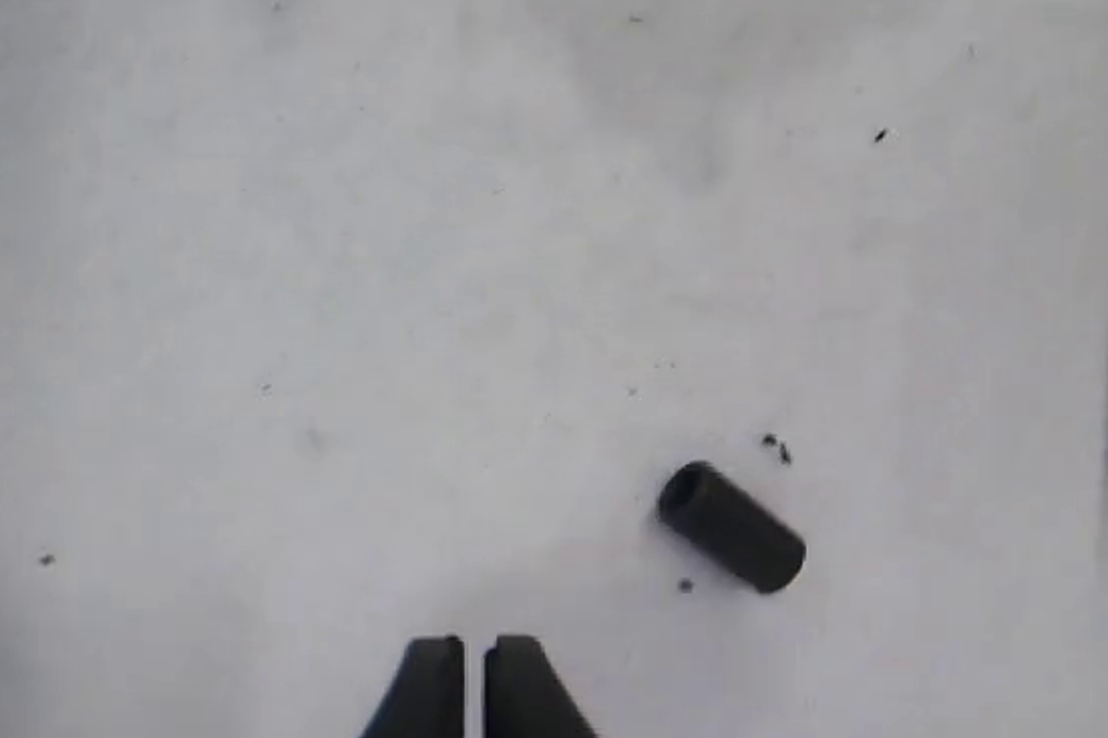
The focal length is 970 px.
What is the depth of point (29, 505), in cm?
21.3
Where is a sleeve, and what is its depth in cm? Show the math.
Location: (734, 525)
Edges: (670, 481), (792, 575)
Size in the image = √((792 − 670)² + (575 − 481)²) = 154 px
True size ≈ 4.1 cm
Depth = focal length × true size / size in the image = 970 × 4.1 / 154 = 25.8 cm
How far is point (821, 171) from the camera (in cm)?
26.3
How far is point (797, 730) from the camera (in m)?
0.268
